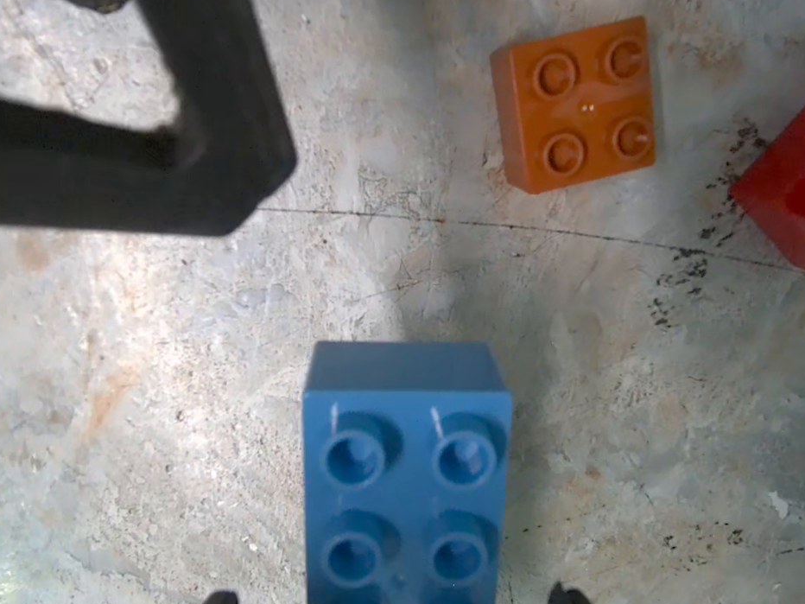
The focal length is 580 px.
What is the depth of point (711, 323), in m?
0.173
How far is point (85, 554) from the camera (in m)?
0.179
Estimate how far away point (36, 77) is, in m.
0.141
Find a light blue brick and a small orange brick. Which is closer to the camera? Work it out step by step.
Light blue brick: pixel (404, 407), depth: about 9.9 cm
Small orange brick: pixel (571, 83), depth: about 12.6 cm
Comparison: 9.9 < 12.6
Closer: light blue brick
